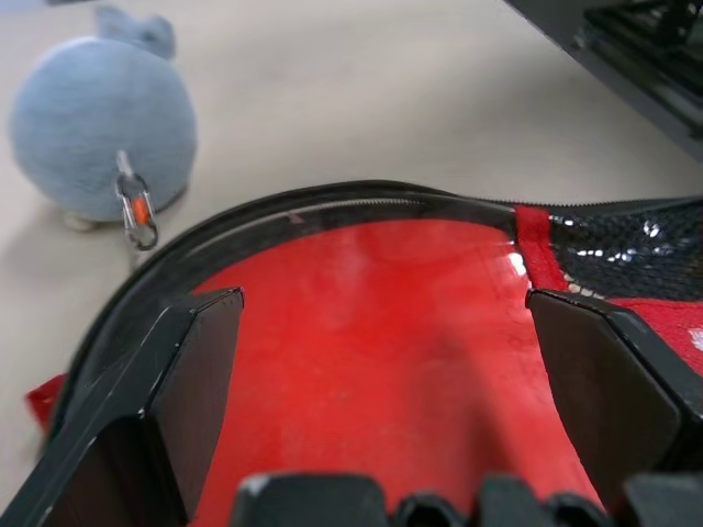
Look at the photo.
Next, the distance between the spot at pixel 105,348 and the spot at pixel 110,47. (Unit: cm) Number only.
13.6
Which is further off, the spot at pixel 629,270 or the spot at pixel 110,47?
spot at pixel 110,47
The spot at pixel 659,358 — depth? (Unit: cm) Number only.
6.6
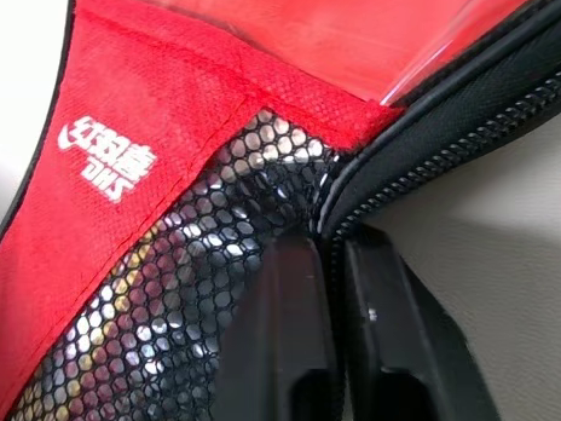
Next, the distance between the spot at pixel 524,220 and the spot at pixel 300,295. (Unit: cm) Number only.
5.4
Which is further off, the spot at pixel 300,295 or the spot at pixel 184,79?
spot at pixel 184,79
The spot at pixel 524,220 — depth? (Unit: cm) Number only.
9.5
